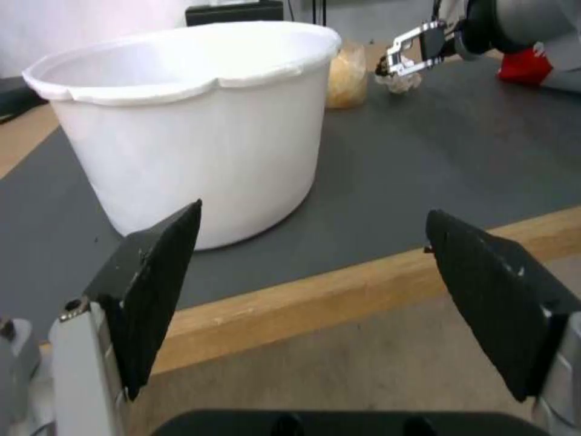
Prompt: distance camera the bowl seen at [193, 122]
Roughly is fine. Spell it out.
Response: Fifteen centimetres

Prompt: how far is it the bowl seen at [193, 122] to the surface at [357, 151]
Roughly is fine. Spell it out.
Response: Twenty centimetres

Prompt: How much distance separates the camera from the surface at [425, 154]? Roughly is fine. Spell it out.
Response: Thirty centimetres

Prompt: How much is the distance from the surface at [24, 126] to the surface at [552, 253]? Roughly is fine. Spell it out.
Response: Sixty-six centimetres

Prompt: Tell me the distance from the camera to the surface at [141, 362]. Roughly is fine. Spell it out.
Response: Eight centimetres

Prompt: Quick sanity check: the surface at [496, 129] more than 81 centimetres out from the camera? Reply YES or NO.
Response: NO

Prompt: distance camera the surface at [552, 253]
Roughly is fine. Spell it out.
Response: Twenty-two centimetres

